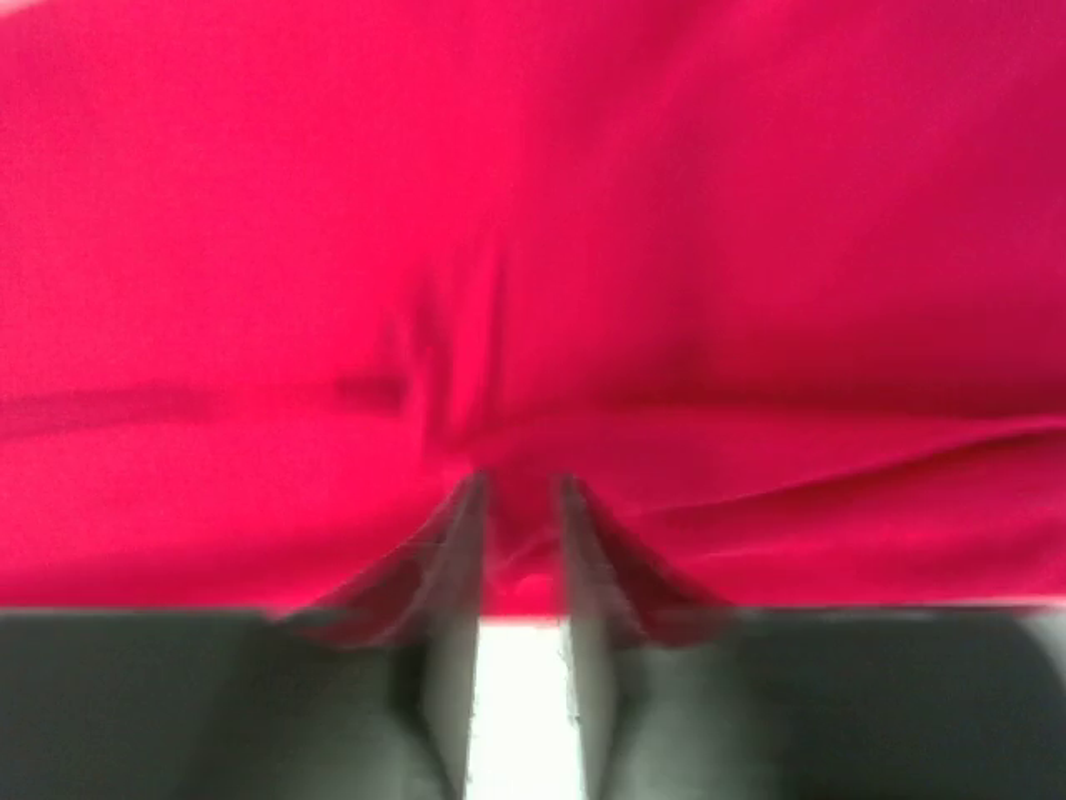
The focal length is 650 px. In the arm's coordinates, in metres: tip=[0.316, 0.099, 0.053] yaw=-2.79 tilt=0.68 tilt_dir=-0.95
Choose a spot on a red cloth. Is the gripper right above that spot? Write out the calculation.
Red cloth: at (717, 259)
Spot straight below the gripper: (545, 454)
Gap right in the picture ~ 0.042 m
Gap up in the picture ~ 0.052 m
Picture right, in the arm's axes = (cos(yaw), sin(yaw)) = (cos(-2.79), sin(-2.79)) = (-0.939, -0.344)
Picture up, in the arm's axes = (-sin(yaw), cos(yaw)) = (0.344, -0.939)
Move = gap right * picture right + gap up * picture up = 0.042 * (-0.939, -0.344) + 0.052 * (0.344, -0.939) = (-0.022, -0.063) m
Target = tip + move = (0.316, 0.099) + (-0.022, -0.063) = (0.294, 0.036) m
Distance to move = sqrt((-0.022)**2 + (-0.063)**2) = 0.067 m
Lined up (within 0.02 m)? 0.067 >= 0.02, so no
